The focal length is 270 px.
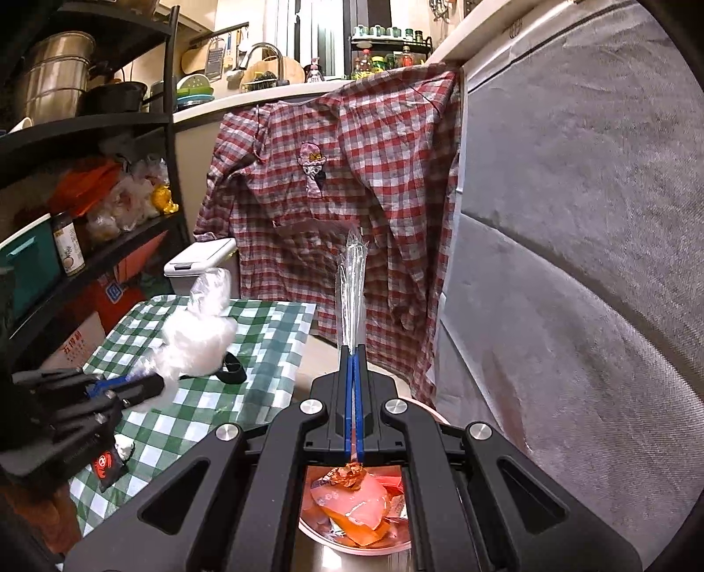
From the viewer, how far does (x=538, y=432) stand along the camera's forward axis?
0.552 feet

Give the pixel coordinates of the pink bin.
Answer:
(352,524)

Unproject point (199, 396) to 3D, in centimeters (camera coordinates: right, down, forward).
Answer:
(-22.9, 16.3, 33.7)

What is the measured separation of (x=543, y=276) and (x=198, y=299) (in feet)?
1.015

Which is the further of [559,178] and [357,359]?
[559,178]

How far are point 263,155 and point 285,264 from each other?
367 millimetres

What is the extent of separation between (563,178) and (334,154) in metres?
0.552

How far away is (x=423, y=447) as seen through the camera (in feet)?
0.201

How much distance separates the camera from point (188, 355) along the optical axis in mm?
169

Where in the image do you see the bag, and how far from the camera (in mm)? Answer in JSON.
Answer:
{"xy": [198, 339], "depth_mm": 173}

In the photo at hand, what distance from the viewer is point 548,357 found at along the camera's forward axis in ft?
0.581

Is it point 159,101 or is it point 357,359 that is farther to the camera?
point 159,101

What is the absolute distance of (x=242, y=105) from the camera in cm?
66.4

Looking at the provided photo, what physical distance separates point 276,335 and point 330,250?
0.336 metres

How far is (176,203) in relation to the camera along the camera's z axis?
78.8 cm

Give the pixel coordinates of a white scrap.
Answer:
(124, 449)

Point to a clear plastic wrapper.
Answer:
[352, 295]

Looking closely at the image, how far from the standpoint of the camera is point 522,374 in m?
0.214

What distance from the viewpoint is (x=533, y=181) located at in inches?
7.65

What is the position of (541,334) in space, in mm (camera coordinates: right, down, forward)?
(165, 40, 191)

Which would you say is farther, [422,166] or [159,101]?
[159,101]
